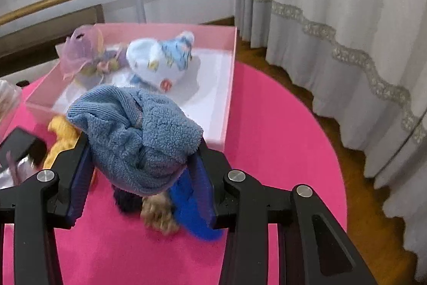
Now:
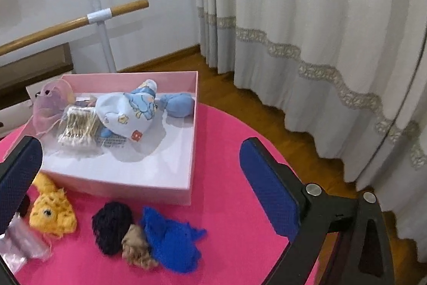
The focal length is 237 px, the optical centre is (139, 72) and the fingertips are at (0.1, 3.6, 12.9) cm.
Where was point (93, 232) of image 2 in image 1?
[111, 185]
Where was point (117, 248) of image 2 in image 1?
[136, 205]
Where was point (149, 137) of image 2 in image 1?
[180, 89]
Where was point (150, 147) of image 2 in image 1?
[180, 98]
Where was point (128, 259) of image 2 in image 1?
[147, 219]
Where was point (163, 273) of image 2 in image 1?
[183, 239]
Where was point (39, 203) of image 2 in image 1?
[56, 149]
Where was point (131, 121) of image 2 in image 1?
[162, 68]
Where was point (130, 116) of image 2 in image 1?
[161, 62]
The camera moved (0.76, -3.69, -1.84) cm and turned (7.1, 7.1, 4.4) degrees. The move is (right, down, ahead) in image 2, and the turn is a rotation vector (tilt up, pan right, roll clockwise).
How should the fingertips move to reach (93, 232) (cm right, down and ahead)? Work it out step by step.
Same point in image 1: (111, 185)
Lens distortion: too large to triangulate
Depth by eye ≈ 23.0 cm
Right of the camera ≈ -5.5 cm
Down from the camera ≈ 19.0 cm
Offset = (right, down, depth) - fingertips = (-5.5, 19.0, 23.0) - (0.1, 3.6, 12.9) = (-5.6, 15.4, 10.1) cm
Between the fingers? no
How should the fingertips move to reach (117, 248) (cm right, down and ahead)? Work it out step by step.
Same point in image 1: (136, 205)
Lens distortion: too large to triangulate
Depth by eye ≈ 21.1 cm
Right of the camera ≈ -2.5 cm
Down from the camera ≈ 19.7 cm
Offset = (right, down, depth) - fingertips = (-2.5, 19.7, 21.1) - (0.1, 3.6, 12.9) = (-2.6, 16.1, 8.2) cm
Between the fingers? no
